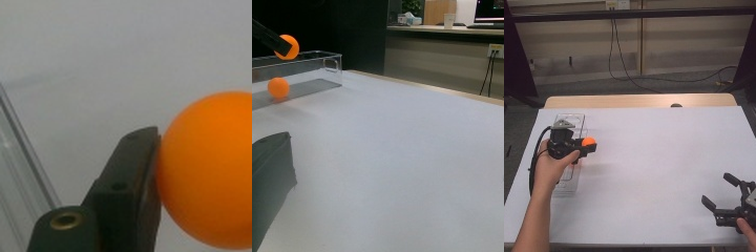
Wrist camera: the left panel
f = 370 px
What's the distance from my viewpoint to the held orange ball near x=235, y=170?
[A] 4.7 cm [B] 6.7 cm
B
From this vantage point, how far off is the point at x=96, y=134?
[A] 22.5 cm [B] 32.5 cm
A
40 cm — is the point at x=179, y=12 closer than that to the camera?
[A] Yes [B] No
A
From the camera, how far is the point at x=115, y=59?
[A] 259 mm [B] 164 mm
A
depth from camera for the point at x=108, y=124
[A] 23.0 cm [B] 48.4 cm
A
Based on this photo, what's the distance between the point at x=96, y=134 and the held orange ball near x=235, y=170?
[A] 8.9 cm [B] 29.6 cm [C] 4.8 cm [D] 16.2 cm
D
